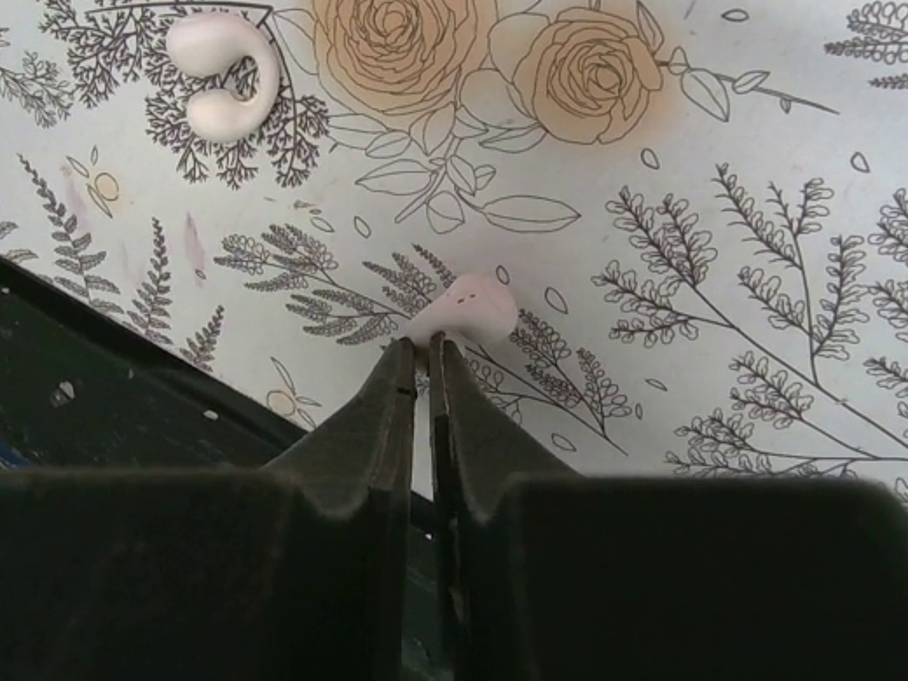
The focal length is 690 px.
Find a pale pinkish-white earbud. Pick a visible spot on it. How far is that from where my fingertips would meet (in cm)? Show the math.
Where the fingertips would meet: at (423, 358), depth ~ 14.9 cm
Pale pinkish-white earbud: at (477, 309), depth ~ 15.6 cm
Forward = object depth - fingertip depth = 15.6 - 14.9 = 0.7 cm
Right of the fingertips ~ 1.2 cm
Down from the fingertips ~ -1.0 cm
Straight-line distance = sqrt(forward**2 + right**2 + down**2) = sqrt(0.7**2 + 1.2**2 + (-1.0)**2) = 1.7 cm
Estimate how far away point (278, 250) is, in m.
0.17
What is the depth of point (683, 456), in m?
0.16
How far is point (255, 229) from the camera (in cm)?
17.0
